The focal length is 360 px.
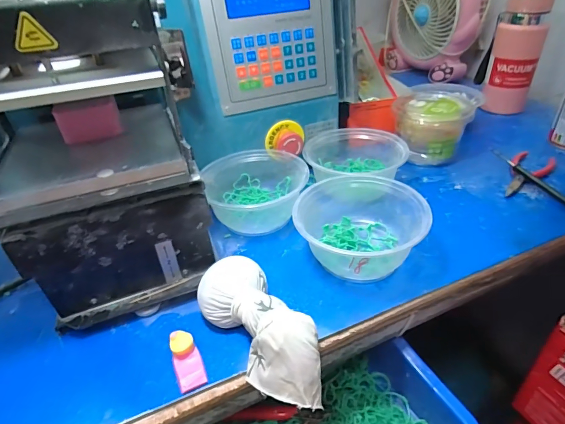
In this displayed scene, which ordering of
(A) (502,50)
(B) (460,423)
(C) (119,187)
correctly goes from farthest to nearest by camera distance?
(A) (502,50) > (B) (460,423) > (C) (119,187)

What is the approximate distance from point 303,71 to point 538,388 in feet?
1.698

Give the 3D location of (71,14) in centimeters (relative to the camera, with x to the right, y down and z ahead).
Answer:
(-12.6, -11.8, 21.7)

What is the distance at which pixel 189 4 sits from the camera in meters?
0.392

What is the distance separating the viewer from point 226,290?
12.53 inches

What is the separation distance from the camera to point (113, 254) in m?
0.320

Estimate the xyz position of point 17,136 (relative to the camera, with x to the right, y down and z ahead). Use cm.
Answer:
(-24.3, -6.9, 33.5)

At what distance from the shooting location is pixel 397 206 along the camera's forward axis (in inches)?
15.65

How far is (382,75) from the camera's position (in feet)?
2.190

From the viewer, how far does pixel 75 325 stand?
0.331 m

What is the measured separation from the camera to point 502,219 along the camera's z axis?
427 millimetres

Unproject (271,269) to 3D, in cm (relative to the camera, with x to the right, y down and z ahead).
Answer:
(-1.2, 6.3, 39.0)

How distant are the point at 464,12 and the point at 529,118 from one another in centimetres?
26.1

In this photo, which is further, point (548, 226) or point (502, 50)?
point (502, 50)

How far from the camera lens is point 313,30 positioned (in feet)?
1.491

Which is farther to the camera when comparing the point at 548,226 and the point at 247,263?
the point at 548,226

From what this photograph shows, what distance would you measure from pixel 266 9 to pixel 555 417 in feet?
2.045

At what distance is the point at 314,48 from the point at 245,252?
27.6cm

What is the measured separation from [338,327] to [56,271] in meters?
0.250

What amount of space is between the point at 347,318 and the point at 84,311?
24.8 centimetres

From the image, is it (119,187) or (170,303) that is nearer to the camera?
(119,187)

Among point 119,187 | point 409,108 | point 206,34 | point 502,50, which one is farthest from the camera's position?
point 502,50

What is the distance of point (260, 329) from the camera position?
0.288 m
